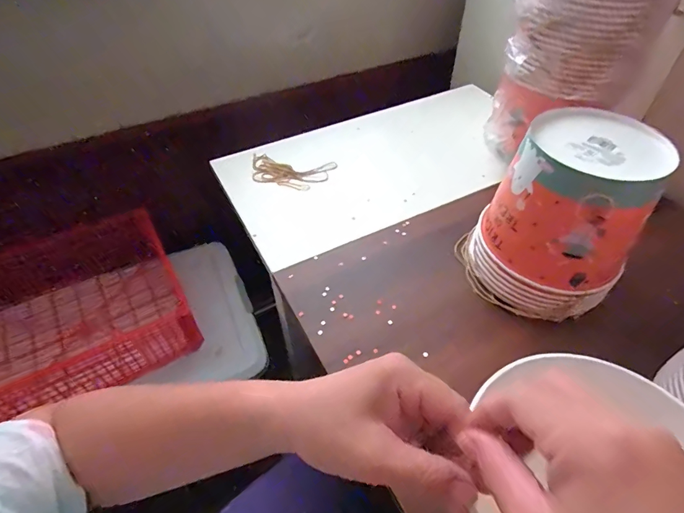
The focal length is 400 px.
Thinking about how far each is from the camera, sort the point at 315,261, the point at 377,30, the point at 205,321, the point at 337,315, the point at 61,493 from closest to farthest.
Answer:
the point at 61,493, the point at 337,315, the point at 315,261, the point at 377,30, the point at 205,321

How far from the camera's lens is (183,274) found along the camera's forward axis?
3.557 ft

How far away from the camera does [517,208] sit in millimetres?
420

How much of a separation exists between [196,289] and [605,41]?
1.014 meters

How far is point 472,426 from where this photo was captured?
0.202 m

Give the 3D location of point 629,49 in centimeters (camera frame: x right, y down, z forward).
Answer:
(36.7, -26.5, 51.4)

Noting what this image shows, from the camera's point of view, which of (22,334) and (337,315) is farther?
(22,334)

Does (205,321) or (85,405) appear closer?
(85,405)

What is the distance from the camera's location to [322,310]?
1.554 ft

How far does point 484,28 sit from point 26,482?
1.115 meters

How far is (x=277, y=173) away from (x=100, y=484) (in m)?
0.473

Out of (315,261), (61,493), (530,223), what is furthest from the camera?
(315,261)

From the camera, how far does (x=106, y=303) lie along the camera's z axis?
942 mm

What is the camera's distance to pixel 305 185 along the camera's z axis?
63.9cm

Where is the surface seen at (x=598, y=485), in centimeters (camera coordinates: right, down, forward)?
(8.6, 7.7, 13.5)

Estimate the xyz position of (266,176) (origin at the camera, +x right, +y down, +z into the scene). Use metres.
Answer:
(-0.121, -0.128, 0.647)

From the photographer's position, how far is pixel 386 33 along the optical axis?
105.1 cm

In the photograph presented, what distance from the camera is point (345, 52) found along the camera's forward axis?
1058 mm

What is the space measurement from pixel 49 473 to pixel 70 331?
2.653 feet

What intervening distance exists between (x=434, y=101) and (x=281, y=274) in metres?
0.526

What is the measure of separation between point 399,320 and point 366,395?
0.243 meters

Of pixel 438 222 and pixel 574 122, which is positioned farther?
pixel 438 222

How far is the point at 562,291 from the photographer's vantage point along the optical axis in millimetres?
430
